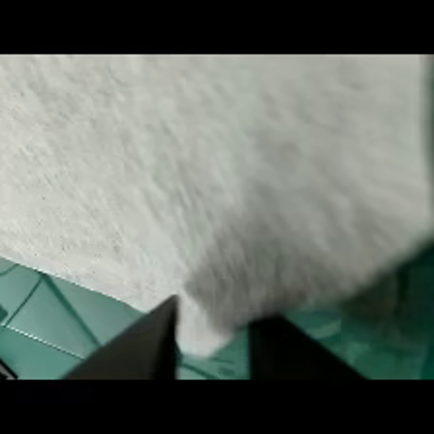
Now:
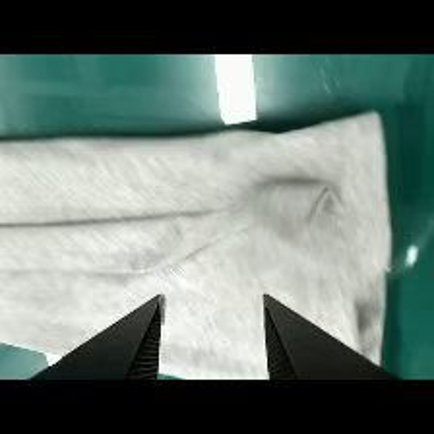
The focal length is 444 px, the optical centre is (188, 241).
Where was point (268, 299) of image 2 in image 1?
on the gripper
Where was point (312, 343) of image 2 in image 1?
on the gripper
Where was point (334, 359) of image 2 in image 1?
on the gripper
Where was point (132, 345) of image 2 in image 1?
on the gripper
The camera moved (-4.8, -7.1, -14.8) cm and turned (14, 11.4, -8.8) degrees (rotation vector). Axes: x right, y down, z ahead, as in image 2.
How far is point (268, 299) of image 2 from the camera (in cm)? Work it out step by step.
In image 1: it moves with the camera, so can't triangulate
Depth ≈ 16.0 cm
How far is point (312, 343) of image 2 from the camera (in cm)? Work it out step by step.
In image 1: it moves with the camera, so can't triangulate
Depth ≈ 12.0 cm
